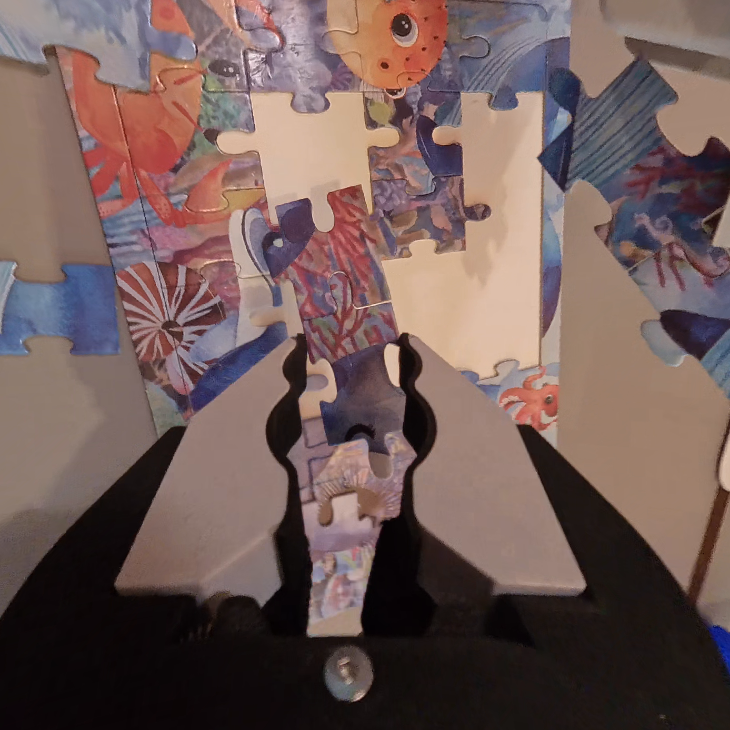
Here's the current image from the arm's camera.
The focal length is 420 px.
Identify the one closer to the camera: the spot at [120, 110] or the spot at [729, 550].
the spot at [120, 110]
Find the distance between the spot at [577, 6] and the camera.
around 8 in
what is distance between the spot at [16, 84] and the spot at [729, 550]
around 21 in
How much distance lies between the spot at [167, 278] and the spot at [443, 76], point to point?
around 6 in
